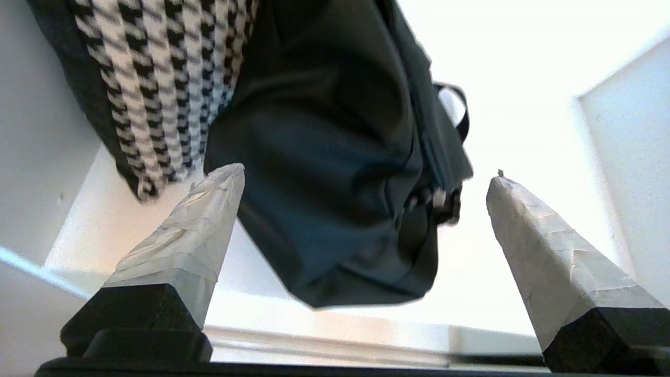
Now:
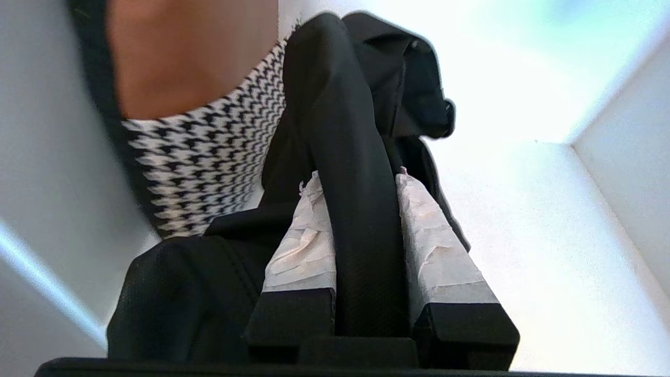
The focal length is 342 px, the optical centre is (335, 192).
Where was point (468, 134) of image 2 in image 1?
[477, 64]
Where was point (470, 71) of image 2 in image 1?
out of view
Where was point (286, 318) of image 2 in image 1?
on the gripper
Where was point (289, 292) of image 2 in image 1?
on the gripper
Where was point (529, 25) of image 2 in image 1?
out of view
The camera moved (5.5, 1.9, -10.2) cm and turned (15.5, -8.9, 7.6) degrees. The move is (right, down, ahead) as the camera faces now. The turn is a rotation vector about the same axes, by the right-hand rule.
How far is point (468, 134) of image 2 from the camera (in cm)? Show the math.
In image 1: (477, 64)
Lens distortion: small
Without the rotation = (477, 64) rotated by (-15.5, 8.9, -7.6) degrees = (518, 136)
Disparity in x = 518 - 468 = 50 px
Pixels from centre = 518 - 335 = 183 px
Depth = (focal length × move right - pixels from centre × move ahead) / disparity = (342 × 5.5 - 183 × (-10.2)) / 50 = (1881 - (-1866.6)) / 50 = 3747.6 / 50 = 75.0 cm
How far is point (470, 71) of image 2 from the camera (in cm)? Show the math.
In image 1: out of view, so can't triangulate
Depth ≈ 64.5 cm
